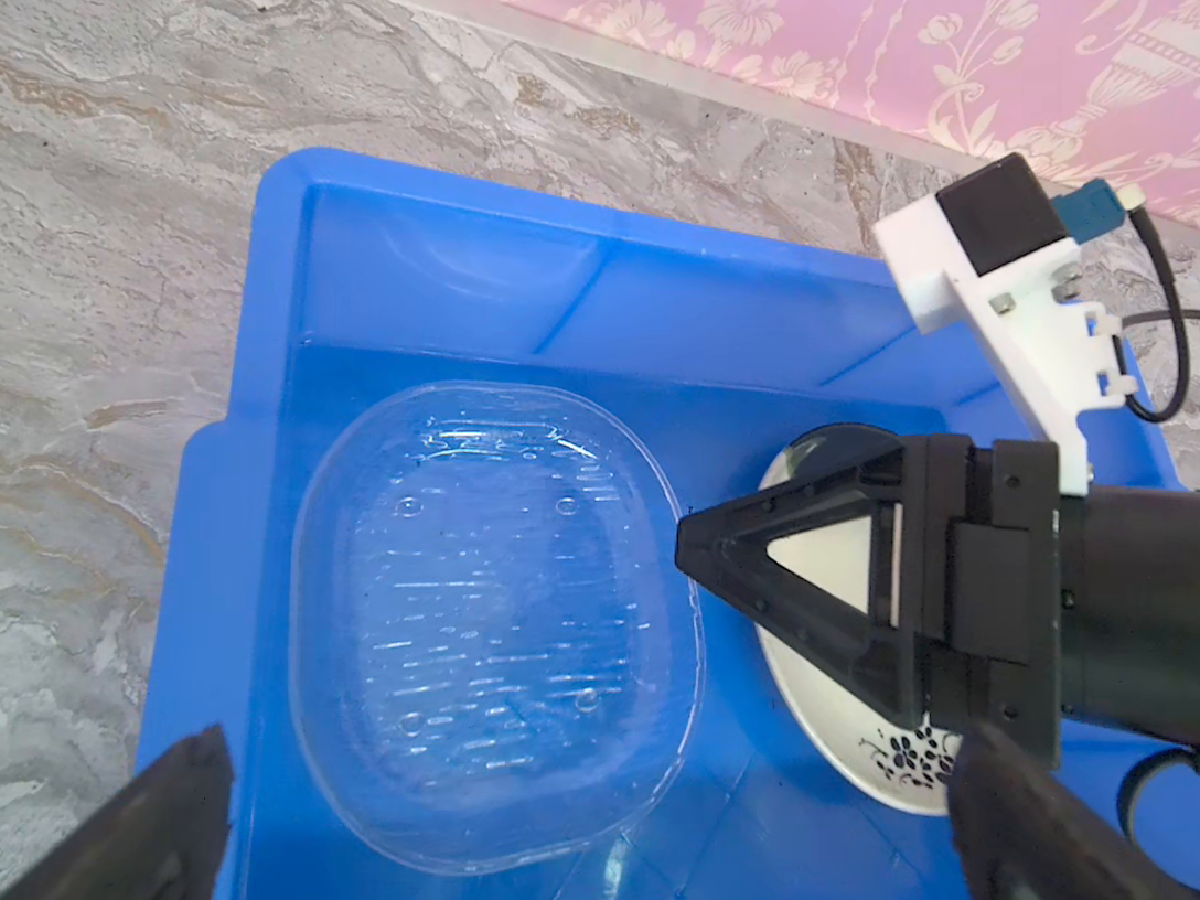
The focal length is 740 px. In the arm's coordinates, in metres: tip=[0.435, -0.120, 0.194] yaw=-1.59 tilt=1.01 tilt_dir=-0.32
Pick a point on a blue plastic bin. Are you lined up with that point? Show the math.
Blue plastic bin: at (770, 896)
Where the gripper would land, going straight down: (365, 758)
Offset right in the image ≈ 0.150 m
Offset up in the image ≈ -0.044 m
Image right, in the arm's axes = (cos(yaw), sin(yaw)) = (cos(-1.59), sin(-1.59)) = (-0.019, -1.000)
Image up, in the arm's axes = (-sin(yaw), cos(yaw)) = (1.000, -0.019)
Move = offset right · image right + offset up · image up = 0.150 · (-0.019, -1.000) + (-0.044) · (1.000, -0.019) = (-0.047, -0.149) m
Target = tip + move = (0.435, -0.120) + (-0.047, -0.149) = (0.388, -0.269) m
Distance to move = √((-0.047)² + (-0.149)²) = 0.156 m
Lined up (within 0.02 m)? 0.156 ≥ 0.02, so no
